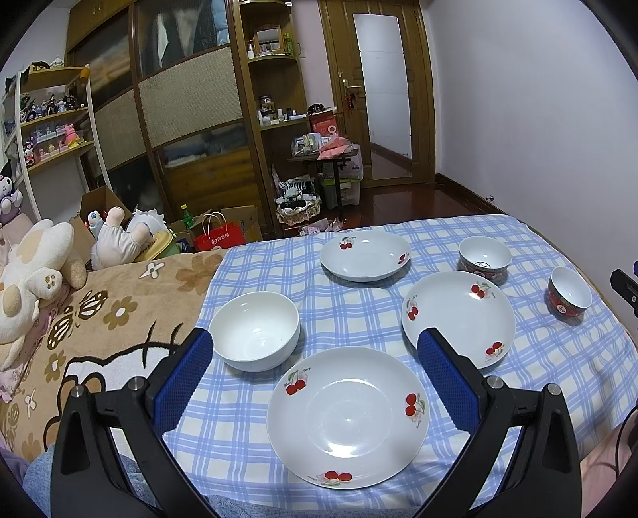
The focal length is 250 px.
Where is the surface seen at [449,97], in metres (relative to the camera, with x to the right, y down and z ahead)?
(1.140, -1.378, 1.522)

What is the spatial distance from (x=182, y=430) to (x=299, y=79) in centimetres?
174.8

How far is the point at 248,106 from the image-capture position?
1145mm

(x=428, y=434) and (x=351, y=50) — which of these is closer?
(x=428, y=434)

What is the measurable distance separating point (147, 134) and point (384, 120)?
185.4 centimetres

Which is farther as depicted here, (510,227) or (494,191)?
(494,191)

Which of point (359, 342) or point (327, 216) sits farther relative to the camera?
point (327, 216)

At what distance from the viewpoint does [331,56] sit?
4.761 feet

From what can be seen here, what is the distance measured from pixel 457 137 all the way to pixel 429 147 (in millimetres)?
331

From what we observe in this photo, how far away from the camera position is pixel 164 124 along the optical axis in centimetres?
111.6

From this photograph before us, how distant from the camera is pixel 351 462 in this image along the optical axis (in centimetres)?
20.0

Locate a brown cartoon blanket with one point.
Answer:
(99, 318)

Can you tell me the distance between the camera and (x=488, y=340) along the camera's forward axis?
0.285 metres

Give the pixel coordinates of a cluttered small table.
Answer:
(335, 161)

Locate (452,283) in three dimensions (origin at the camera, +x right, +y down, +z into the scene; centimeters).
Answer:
(23.6, 4.1, 37.7)

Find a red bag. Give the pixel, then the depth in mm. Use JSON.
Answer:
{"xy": [221, 236], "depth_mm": 1097}

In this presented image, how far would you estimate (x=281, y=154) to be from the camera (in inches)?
60.62

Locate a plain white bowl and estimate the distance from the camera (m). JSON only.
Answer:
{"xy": [255, 330], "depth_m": 0.381}

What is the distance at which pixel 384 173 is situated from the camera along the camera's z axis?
210.1 cm

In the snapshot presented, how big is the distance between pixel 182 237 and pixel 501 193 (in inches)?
78.85

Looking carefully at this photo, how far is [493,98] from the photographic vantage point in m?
1.043
